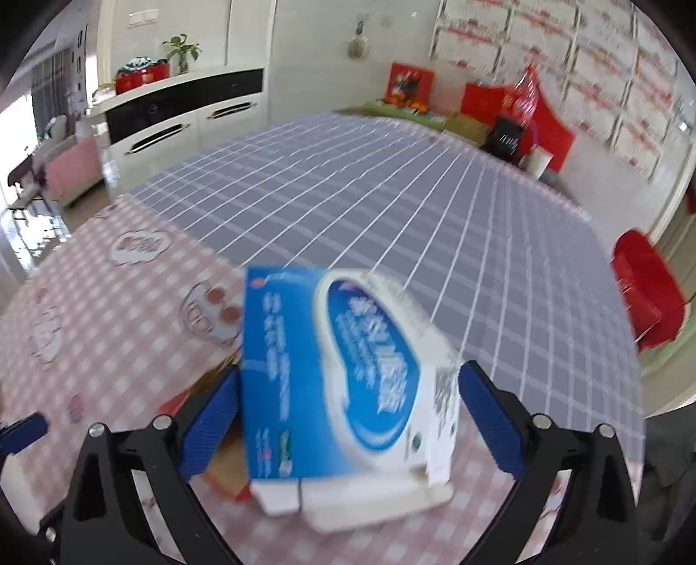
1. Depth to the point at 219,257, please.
Looking through the camera, the point at 219,257 is about 22.7 centimetres away.
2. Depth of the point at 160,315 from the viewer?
The point at 160,315 appears at a camera distance of 17.8 centimetres.
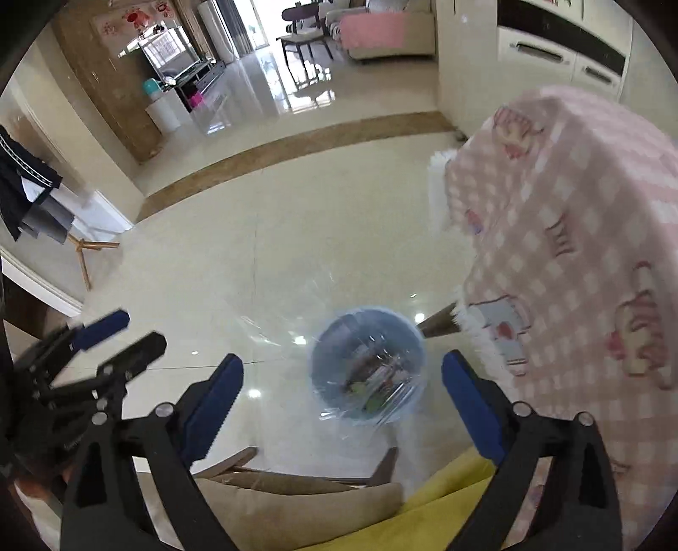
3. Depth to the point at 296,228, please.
Looking through the camera, the point at 296,228 is about 100.7 centimetres away.
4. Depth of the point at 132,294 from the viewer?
The point at 132,294 appears at a camera distance of 106.8 centimetres.
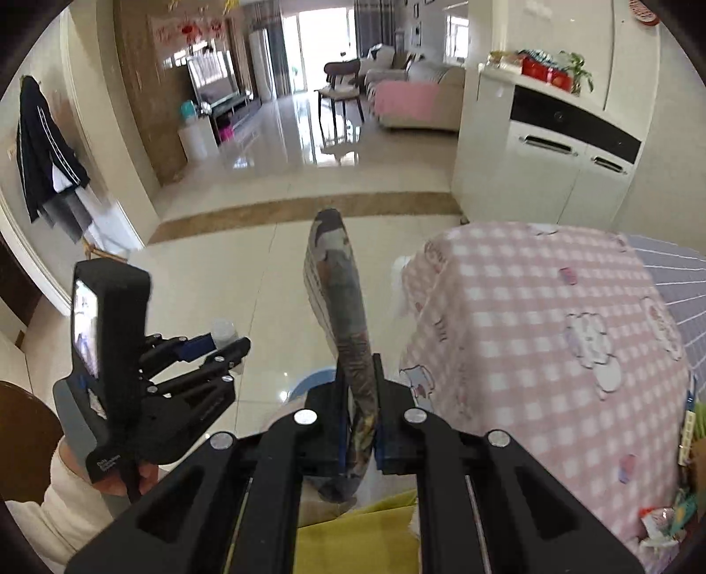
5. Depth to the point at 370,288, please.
Looking through the camera, the point at 370,288 is about 113.5 centimetres away.
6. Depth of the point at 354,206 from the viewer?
The point at 354,206 appears at a camera distance of 152.1 centimetres.
